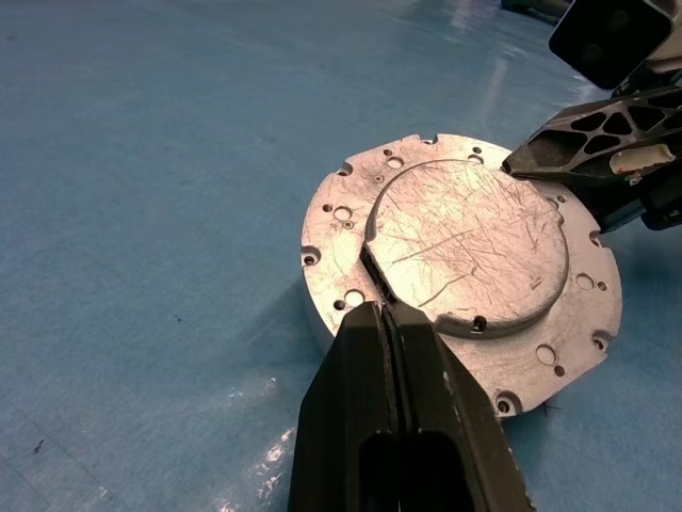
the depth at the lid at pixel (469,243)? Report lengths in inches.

Somewhere near 4.8 inches.

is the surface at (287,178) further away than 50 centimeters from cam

No

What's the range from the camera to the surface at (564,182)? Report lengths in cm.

Its depth is about 14.9 centimeters.

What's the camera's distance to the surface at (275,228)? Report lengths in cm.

Close to 18.1 centimeters.

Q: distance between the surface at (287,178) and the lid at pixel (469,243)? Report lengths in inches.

It's about 4.6 inches.

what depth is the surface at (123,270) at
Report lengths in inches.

Approximately 5.9 inches.

